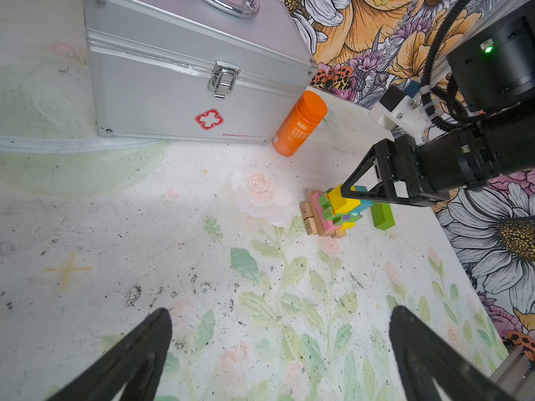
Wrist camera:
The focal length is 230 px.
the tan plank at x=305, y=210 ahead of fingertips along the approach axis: 27 centimetres
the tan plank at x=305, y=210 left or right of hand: right
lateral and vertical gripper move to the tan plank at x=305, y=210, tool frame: right 4 centimetres; down 11 centimetres
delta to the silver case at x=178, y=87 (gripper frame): left 12 centimetres; up 7 centimetres; forward 22 centimetres
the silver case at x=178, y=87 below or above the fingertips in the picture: above
